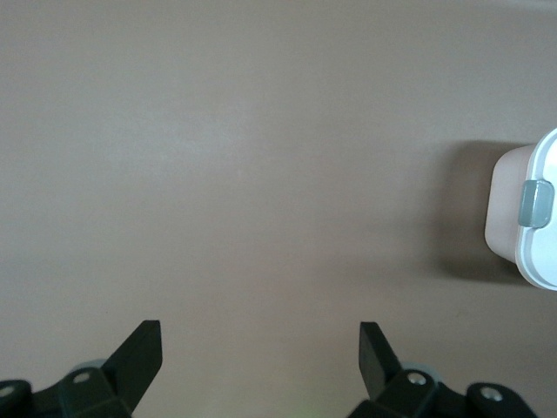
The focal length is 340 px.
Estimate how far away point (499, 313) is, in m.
0.641
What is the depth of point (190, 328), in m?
0.663
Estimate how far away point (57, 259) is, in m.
0.655
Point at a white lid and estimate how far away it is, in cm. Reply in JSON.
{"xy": [536, 244], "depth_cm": 47.1}
